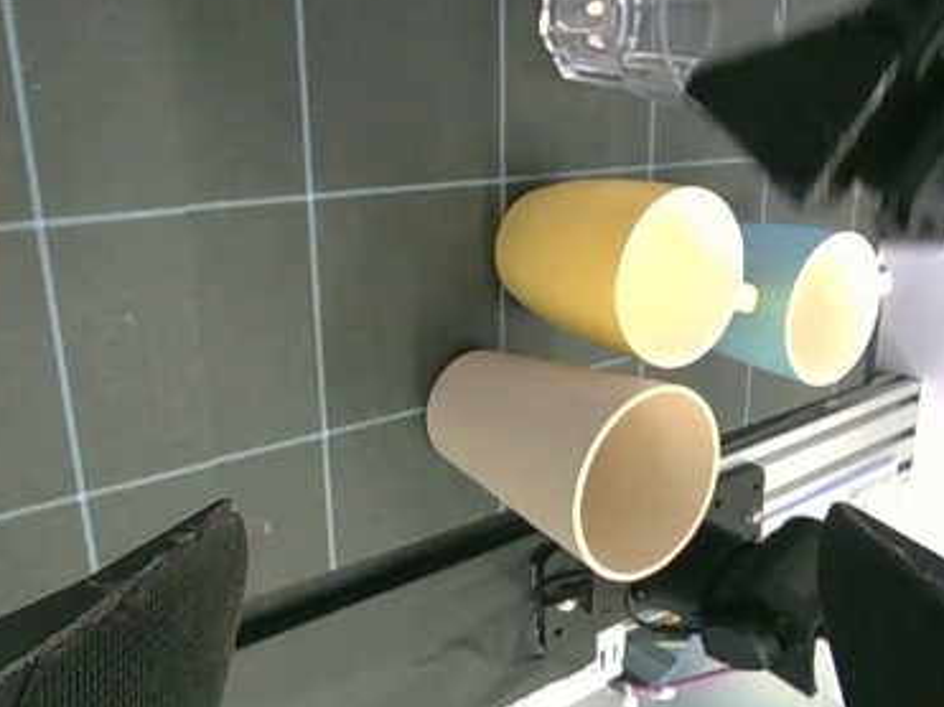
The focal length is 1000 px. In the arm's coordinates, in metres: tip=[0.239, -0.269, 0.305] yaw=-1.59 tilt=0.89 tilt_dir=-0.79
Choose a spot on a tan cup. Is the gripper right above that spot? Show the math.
Tan cup: at (627, 464)
Where the gripper would land: (3, 288)
Gap right in the image ≈ 0.234 m
Gap up in the image ≈ -0.098 m
Image right, in the arm's axes = (cos(yaw), sin(yaw)) = (cos(-1.59), sin(-1.59)) = (-0.019, -1.000)
Image up, in the arm's axes = (-sin(yaw), cos(yaw)) = (1.000, -0.019)
Move = gap right × image right + gap up × image up = 0.234 × (-0.019, -1.000) + (-0.098) × (1.000, -0.019) = (-0.102, -0.232) m
New position = tip + move = (0.239, -0.269) + (-0.102, -0.232) = (0.137, -0.501) m
Distance to move = √((-0.102)² + (-0.232)²) = 0.253 m
Lined up (within 0.02 m)? 0.253 ≥ 0.02, so no
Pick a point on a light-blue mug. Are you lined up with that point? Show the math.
Light-blue mug: at (818, 278)
Where the gripper would land: (3, 288)
Gap right in the image ≈ 0.358 m
Gap up in the image ≈ -0.020 m
Image right, in the arm's axes = (cos(yaw), sin(yaw)) = (cos(-1.59), sin(-1.59)) = (-0.019, -1.000)
Image up, in the arm's axes = (-sin(yaw), cos(yaw)) = (1.000, -0.019)
Move = gap right × image right + gap up × image up = 0.358 × (-0.019, -1.000) + (-0.020) × (1.000, -0.019) = (-0.027, -0.358) m
New position = tip + move = (0.239, -0.269) + (-0.027, -0.358) = (0.212, -0.627) m
Distance to move = √((-0.027)² + (-0.358)²) = 0.359 m
Lined up (within 0.02 m)? 0.359 ≥ 0.02, so no
